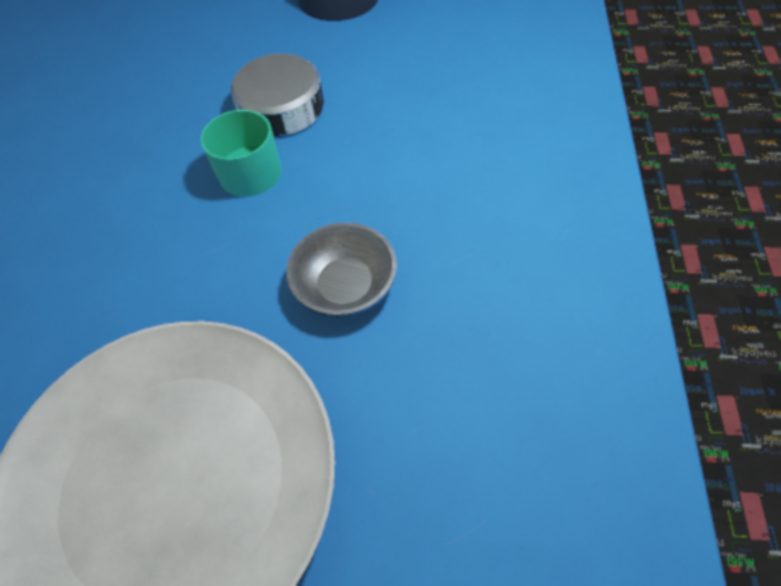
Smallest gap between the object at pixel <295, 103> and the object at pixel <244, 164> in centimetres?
1.5 cm.
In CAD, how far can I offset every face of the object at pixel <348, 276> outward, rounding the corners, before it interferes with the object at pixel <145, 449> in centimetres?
3.6 cm.
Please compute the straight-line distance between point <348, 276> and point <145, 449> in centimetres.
18.9 cm.
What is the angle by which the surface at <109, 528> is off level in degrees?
0°.
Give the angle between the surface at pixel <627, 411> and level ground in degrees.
0°.
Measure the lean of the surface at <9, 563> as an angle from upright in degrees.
62°.
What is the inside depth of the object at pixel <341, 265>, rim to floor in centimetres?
2.0 cm.
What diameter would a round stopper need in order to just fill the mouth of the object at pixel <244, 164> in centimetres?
5.6 cm.
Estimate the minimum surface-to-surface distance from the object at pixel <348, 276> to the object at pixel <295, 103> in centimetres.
13.3 cm.
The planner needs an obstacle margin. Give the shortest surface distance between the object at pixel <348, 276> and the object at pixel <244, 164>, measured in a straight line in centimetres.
8.1 cm.
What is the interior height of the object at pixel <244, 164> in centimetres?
4.1 cm.
